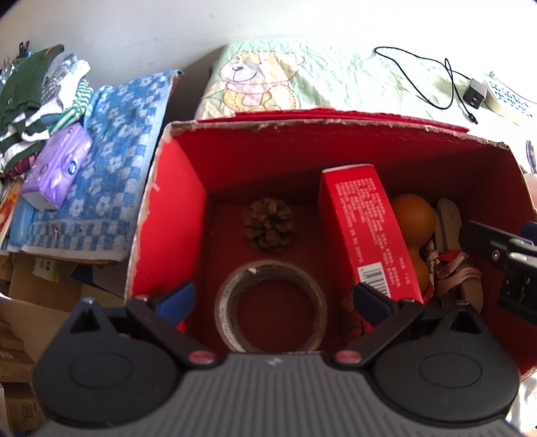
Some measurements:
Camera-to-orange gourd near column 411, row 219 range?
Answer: 20.2 cm
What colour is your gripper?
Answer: Black
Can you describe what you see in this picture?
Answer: I see my black gripper over an open red-lined box that holds a pine cone, a brown ring like a tape roll, a red and white carton, an orange gourd-shaped object and a sandal, with folded cloths and other items around it.
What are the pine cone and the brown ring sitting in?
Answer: An open red box
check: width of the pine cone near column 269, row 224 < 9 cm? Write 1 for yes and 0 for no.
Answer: 1
